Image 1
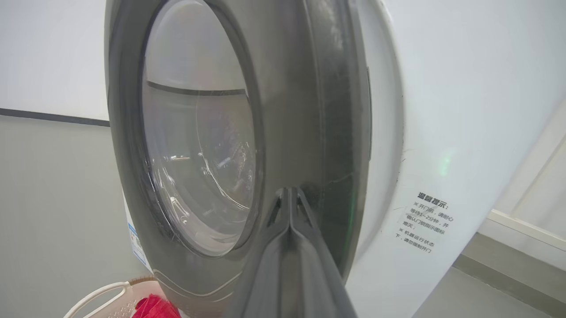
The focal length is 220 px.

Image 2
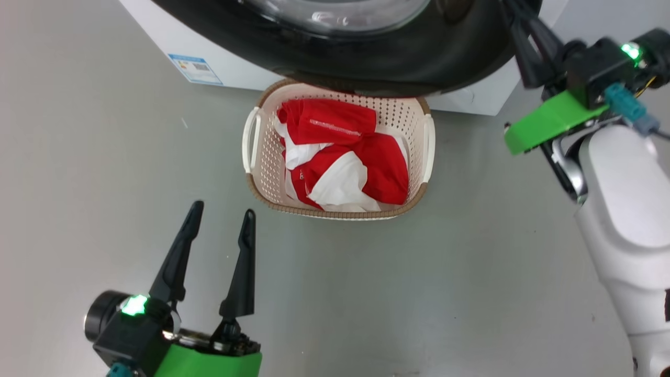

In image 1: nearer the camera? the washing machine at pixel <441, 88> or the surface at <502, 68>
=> Between the washing machine at pixel <441, 88> and the surface at <502, 68>, the one more in the foreground is the surface at <502, 68>.
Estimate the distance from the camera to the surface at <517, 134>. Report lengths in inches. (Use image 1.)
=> From the lens, the surface at <517, 134> is about 5.2 inches away.
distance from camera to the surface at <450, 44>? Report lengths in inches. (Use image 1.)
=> Relative to the camera, the surface at <450, 44> sits at a depth of 5.6 inches.
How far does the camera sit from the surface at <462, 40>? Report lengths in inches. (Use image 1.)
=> From the lens, the surface at <462, 40> is about 5.4 inches away.
